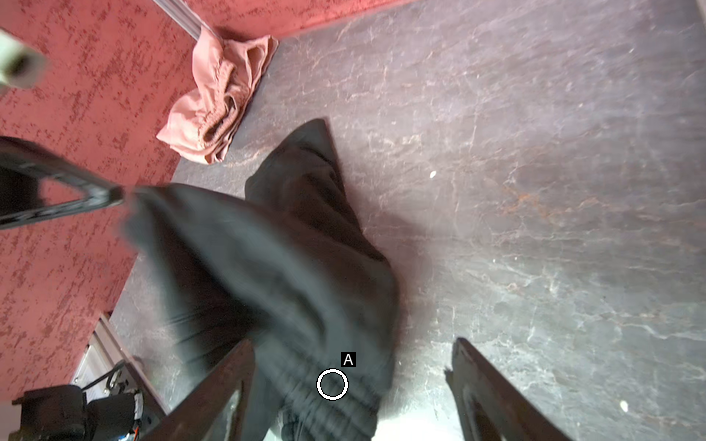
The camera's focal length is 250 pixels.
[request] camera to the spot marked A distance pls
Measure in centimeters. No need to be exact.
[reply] 23
